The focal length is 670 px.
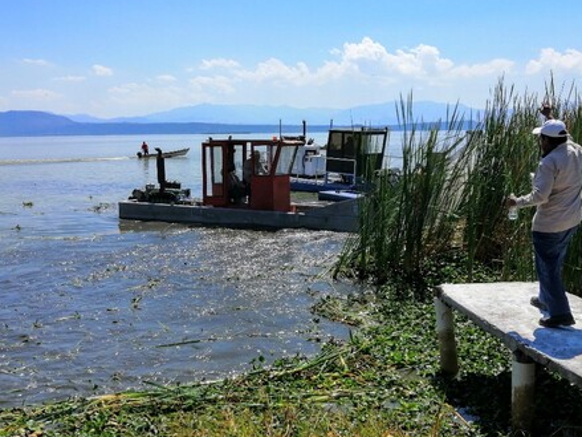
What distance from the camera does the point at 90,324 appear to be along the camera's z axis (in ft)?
30.5

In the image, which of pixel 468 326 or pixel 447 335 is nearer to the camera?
pixel 447 335

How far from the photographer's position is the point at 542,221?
5301 millimetres

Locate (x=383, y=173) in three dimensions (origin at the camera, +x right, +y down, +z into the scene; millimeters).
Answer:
(1472, -715, 10706)

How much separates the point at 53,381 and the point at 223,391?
2.18 m

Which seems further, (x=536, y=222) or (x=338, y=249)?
(x=338, y=249)

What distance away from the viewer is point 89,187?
36039 millimetres

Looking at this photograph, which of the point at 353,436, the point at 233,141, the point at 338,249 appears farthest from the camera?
the point at 233,141

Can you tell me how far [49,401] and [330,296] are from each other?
15.7ft

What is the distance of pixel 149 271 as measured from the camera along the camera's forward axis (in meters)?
13.1

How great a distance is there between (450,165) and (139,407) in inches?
253

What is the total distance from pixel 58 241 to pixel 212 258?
17.3 feet

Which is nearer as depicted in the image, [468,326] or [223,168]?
[468,326]

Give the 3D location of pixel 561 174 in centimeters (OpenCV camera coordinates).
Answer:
(206, -33, 518)

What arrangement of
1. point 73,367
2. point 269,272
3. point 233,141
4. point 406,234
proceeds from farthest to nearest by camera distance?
point 233,141 > point 269,272 > point 406,234 > point 73,367

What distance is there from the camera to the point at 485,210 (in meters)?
9.70

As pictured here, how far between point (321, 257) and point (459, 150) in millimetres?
4733

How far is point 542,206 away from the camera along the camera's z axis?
210 inches

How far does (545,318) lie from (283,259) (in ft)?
29.9

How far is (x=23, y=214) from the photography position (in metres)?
23.3

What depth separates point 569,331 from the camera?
201 inches

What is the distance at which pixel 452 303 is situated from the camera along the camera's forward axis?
5.92m

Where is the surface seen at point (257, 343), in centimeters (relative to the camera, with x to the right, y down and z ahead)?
(-41, 156, 832)
